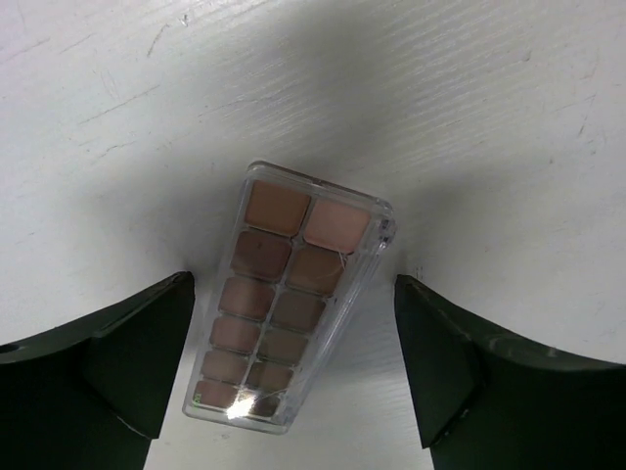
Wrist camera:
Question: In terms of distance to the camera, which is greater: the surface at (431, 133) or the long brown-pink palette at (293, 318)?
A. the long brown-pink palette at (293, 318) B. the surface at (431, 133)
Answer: A. the long brown-pink palette at (293, 318)

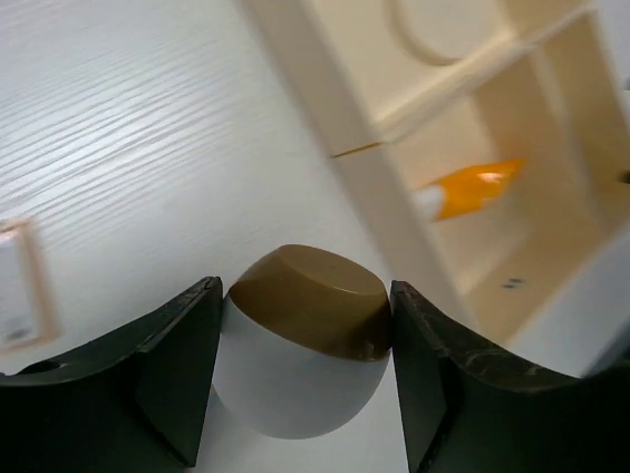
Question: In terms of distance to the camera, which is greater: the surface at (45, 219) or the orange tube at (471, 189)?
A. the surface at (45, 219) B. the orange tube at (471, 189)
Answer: B. the orange tube at (471, 189)

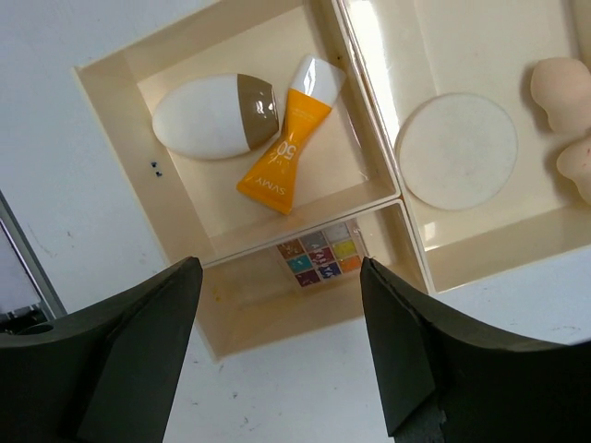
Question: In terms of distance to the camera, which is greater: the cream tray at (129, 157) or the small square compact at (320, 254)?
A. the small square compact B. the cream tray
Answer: A. the small square compact

